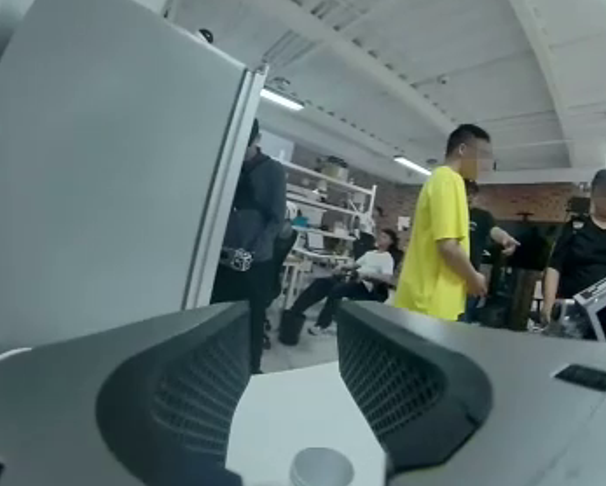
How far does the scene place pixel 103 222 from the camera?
441mm

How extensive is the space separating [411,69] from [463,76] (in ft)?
1.82

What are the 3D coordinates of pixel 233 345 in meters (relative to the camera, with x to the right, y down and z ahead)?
(-0.028, 0.043, 0.109)

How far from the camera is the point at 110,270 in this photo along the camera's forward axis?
47.3cm

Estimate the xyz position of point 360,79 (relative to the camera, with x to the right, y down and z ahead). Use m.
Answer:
(0.672, -1.796, 2.531)

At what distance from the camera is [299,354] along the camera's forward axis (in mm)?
2344

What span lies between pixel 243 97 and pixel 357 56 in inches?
81.33

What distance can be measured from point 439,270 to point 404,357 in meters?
1.15

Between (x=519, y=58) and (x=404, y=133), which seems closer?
(x=519, y=58)

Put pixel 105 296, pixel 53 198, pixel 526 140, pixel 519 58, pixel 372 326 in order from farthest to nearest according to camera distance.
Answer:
pixel 526 140 → pixel 519 58 → pixel 105 296 → pixel 53 198 → pixel 372 326

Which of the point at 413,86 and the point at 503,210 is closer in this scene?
the point at 413,86

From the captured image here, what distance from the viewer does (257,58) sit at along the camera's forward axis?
8.114ft

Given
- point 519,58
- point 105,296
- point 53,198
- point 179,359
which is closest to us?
point 179,359

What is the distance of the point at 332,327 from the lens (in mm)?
2989

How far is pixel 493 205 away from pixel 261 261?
4549 mm

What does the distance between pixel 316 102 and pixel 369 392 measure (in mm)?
3753

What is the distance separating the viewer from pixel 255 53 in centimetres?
237.8

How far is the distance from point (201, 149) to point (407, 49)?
2.39m

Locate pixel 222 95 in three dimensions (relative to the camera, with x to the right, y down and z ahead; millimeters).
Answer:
(-189, -334, 527)

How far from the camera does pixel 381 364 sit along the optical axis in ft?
0.31

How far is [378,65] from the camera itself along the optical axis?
213.6 centimetres

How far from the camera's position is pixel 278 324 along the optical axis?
269.4cm

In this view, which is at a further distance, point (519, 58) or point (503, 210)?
point (503, 210)
